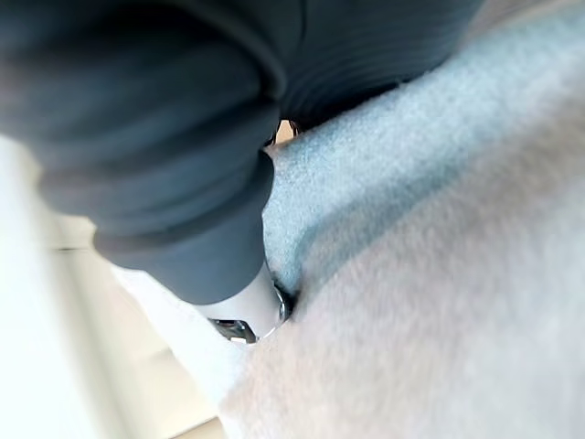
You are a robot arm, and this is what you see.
Question: Checking: how far is pixel (436, 112) from pixel (422, 386)?
Options: 5.9 cm | 8.5 cm
Answer: 8.5 cm

Question: What is the distance between the camera and pixel (422, 386)?
Options: 8.8 cm | 4.4 cm | 17.4 cm | 34.6 cm
Answer: 8.8 cm

Question: Could you tell me how far apart pixel (498, 192) and pixel (402, 412) really are?
Options: 7.4 cm | 10.6 cm | 15.0 cm | 21.4 cm
Answer: 7.4 cm

Question: Is pixel (498, 192) less than 4 cm from the camera?
Options: No | Yes
Answer: No

Question: Using depth, how far is pixel (553, 123) from pixel (419, 154)?
Options: 3.2 cm | 12.0 cm | 6.2 cm
Answer: 3.2 cm

Question: Tell me the distance between the camera and pixel (402, 412).
Options: 2.7 cm | 5.0 cm | 9.1 cm
Answer: 9.1 cm

Question: Which sits in front relative to the camera, pixel (436, 112) or pixel (229, 387)?
Options: pixel (436, 112) | pixel (229, 387)
Answer: pixel (436, 112)

